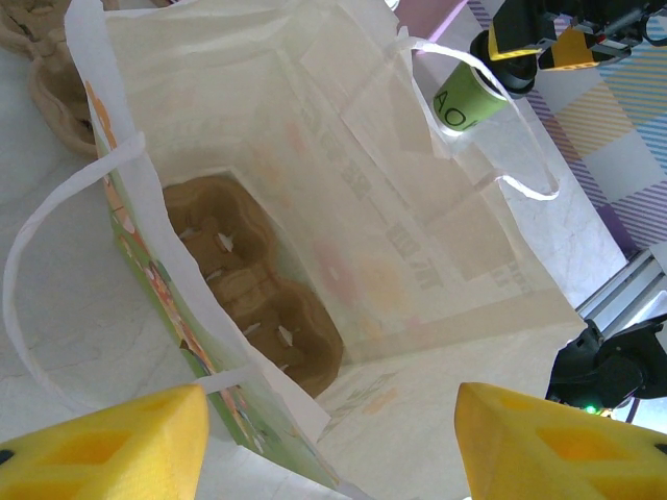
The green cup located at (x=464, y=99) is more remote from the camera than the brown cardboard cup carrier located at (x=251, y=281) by 14.6cm.
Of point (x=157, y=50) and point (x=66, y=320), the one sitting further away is point (x=66, y=320).
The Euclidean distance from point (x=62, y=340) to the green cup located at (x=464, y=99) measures 48.6cm.
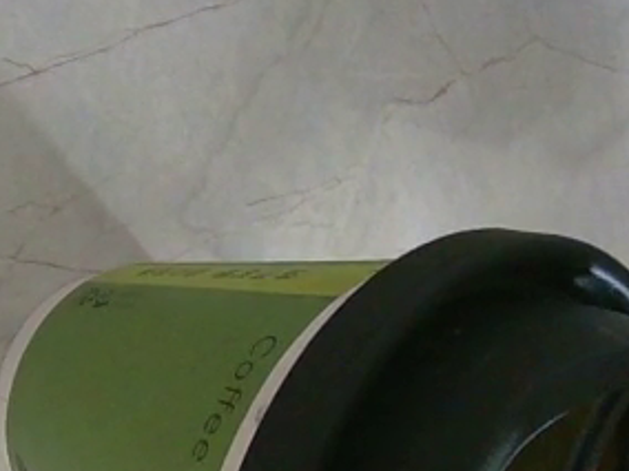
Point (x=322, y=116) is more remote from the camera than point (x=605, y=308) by 11.6cm.
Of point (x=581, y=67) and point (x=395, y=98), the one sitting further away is point (x=581, y=67).
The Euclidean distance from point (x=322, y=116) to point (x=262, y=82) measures 2.1cm.
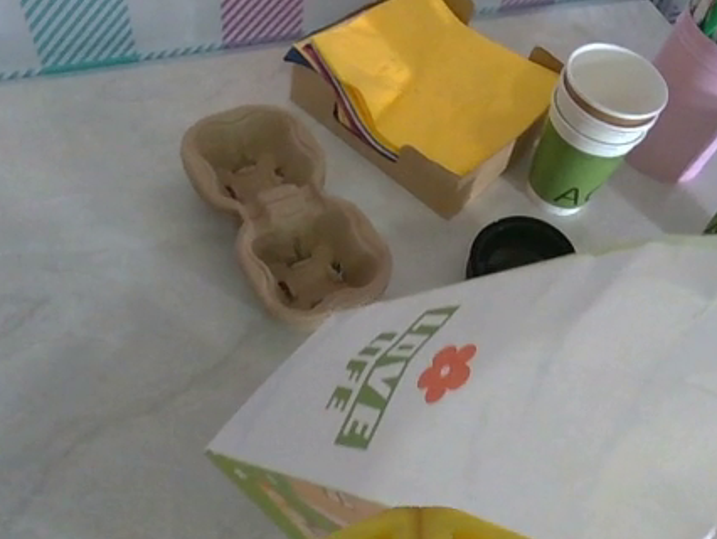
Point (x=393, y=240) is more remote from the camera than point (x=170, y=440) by 12.1cm.
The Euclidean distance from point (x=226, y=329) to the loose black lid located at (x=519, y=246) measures 25.1cm.
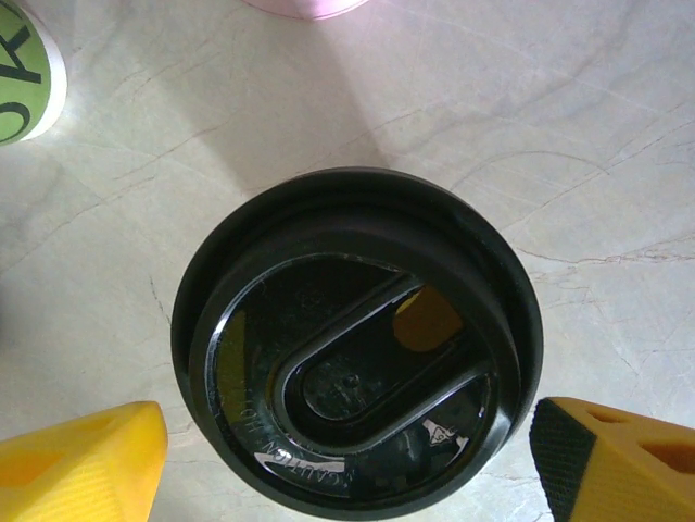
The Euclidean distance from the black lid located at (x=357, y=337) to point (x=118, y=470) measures 5.0cm.
